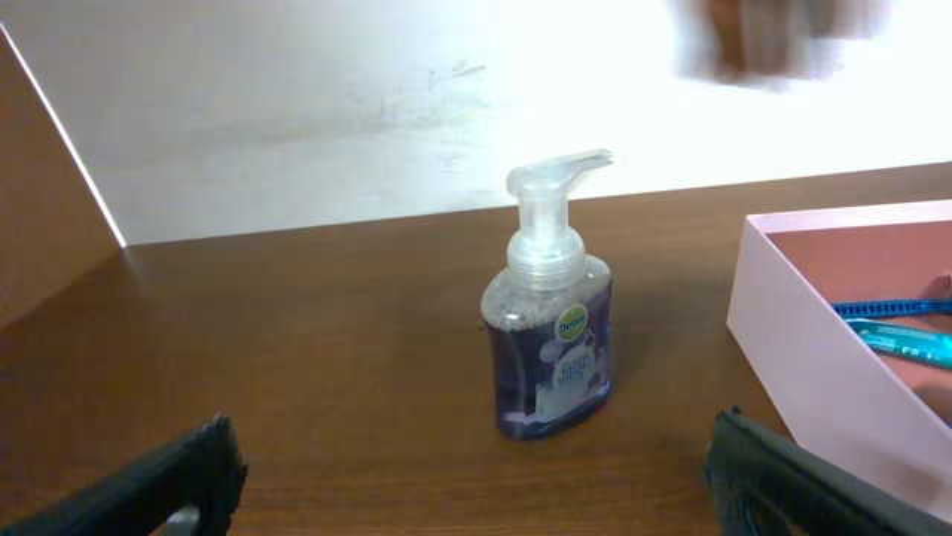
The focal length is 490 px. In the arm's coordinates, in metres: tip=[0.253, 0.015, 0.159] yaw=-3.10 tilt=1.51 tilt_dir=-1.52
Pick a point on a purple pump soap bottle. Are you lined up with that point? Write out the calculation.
Purple pump soap bottle: pixel (551, 322)
Spot straight below the gripper: below the picture
Offset right in the picture ≈ 0.031 m
Offset up in the picture ≈ 0.144 m
Picture right, in the arm's axes = (cos(yaw), sin(yaw)) = (cos(-3.10), sin(-3.10)) = (-0.999, -0.042)
Picture up, in the arm's axes = (-sin(yaw), cos(yaw)) = (0.042, -0.999)
Move = offset right · picture right + offset up · picture up = 0.031 · (-0.999, -0.042) + 0.144 · (0.042, -0.999) = (-0.025, -0.145) m
Target = tip + move = (0.253, 0.015) + (-0.025, -0.145) = (0.228, -0.130) m
Distance to move = √((-0.025)² + (-0.145)²) = 0.147 m
Lined up (within 0.02 m)? 0.147 ≥ 0.02, so no
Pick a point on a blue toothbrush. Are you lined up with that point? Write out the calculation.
Blue toothbrush: pixel (893, 310)
Spot straight below the gripper: below the picture
Offset right in the picture ≈ 0.280 m
Offset up in the picture ≈ 0.216 m
Picture right, in the arm's axes = (cos(yaw), sin(yaw)) = (cos(-3.10), sin(-3.10)) = (-0.999, -0.042)
Picture up, in the arm's axes = (-sin(yaw), cos(yaw)) = (0.042, -0.999)
Move = offset right · picture right + offset up · picture up = 0.280 · (-0.999, -0.042) + 0.216 · (0.042, -0.999) = (-0.271, -0.228) m
Target = tip + move = (0.253, 0.015) + (-0.271, -0.228) = (-0.018, -0.213) m
Distance to move = √((-0.271)² + (-0.228)²) = 0.354 m
Lined up (within 0.02 m)? 0.354 ≥ 0.02, so no
